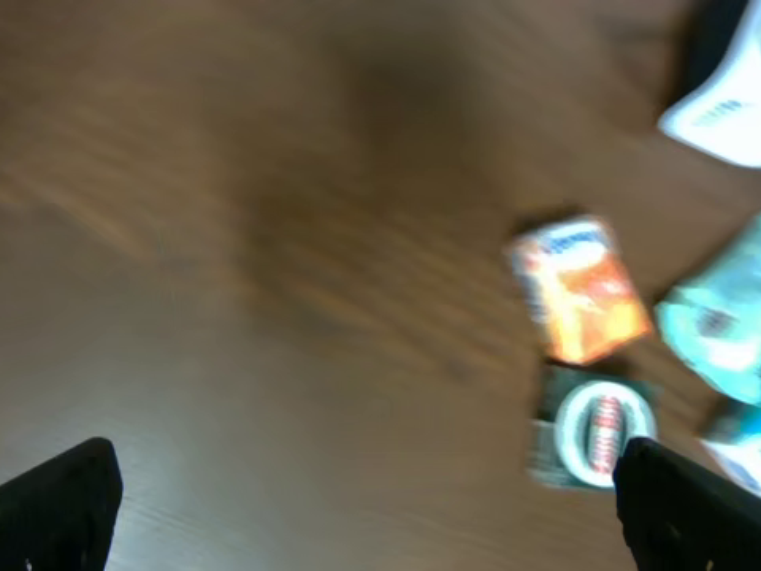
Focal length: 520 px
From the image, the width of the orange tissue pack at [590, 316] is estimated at 5 centimeters.
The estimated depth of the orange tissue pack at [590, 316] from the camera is 28 centimeters.
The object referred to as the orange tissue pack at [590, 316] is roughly 8 centimeters long.
